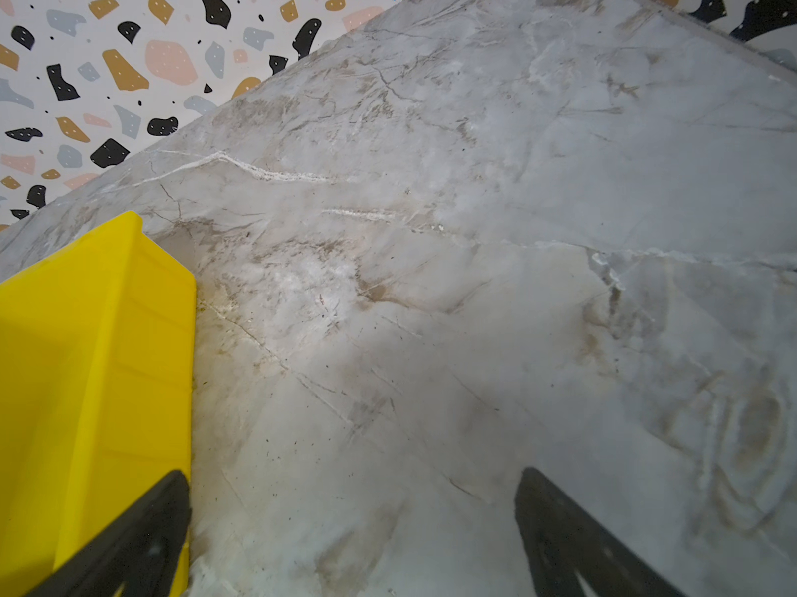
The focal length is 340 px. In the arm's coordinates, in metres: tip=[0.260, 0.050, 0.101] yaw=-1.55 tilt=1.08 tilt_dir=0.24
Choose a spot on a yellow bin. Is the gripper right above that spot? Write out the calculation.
Yellow bin: pixel (50, 428)
Where the gripper would land: (418, 501)
Gap right in the image ≈ -0.309 m
Gap up in the image ≈ 0.056 m
Image right, in the arm's axes = (cos(yaw), sin(yaw)) = (cos(-1.55), sin(-1.55)) = (0.021, -1.000)
Image up, in the arm's axes = (-sin(yaw), cos(yaw)) = (1.000, 0.021)
Move = gap right × image right + gap up × image up = -0.309 × (0.021, -1.000) + 0.056 × (1.000, 0.021) = (0.050, 0.310) m
Goal = tip + move = (0.260, 0.050) + (0.050, 0.310) = (0.310, 0.360) m
Length of the move = √(0.050² + 0.310²) = 0.314 m
Lined up (within 0.02 m)? 0.314 ≥ 0.02, so no
